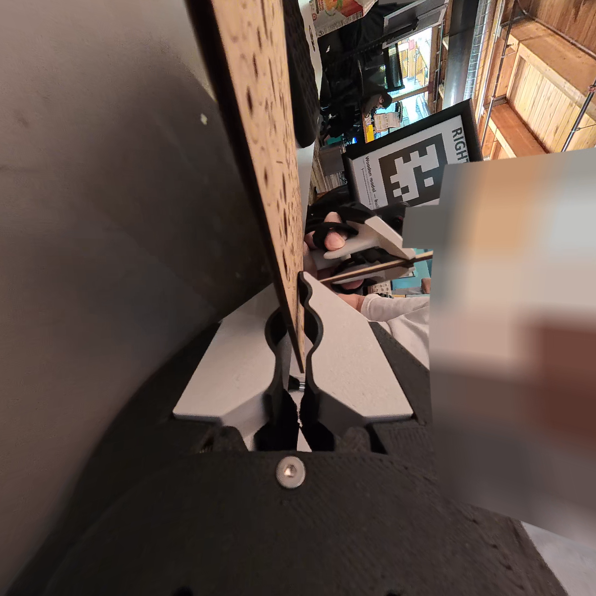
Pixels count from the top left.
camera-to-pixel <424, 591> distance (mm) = 37
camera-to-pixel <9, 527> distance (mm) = 48
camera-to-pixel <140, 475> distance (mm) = 53
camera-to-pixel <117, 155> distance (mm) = 77
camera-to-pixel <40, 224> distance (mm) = 58
